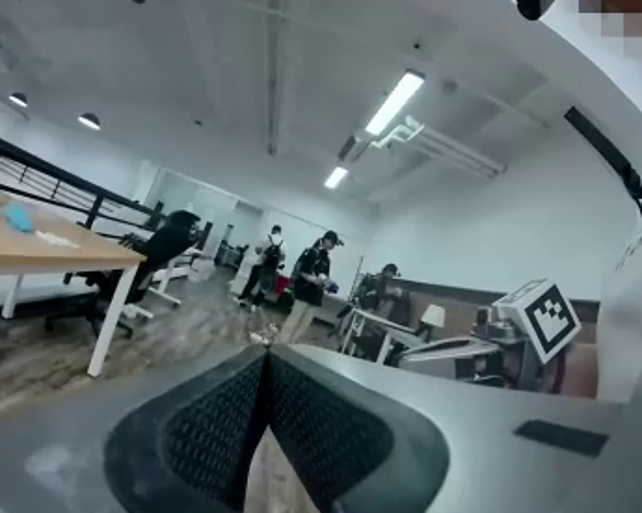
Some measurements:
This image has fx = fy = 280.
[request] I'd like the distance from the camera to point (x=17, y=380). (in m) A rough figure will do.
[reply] ~0.82m
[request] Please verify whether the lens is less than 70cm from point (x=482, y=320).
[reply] yes
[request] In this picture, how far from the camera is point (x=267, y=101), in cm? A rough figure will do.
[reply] ~396cm
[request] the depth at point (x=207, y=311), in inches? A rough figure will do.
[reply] ~145in
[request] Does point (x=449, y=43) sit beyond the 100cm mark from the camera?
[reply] yes
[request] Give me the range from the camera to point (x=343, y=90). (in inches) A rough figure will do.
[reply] ~134in
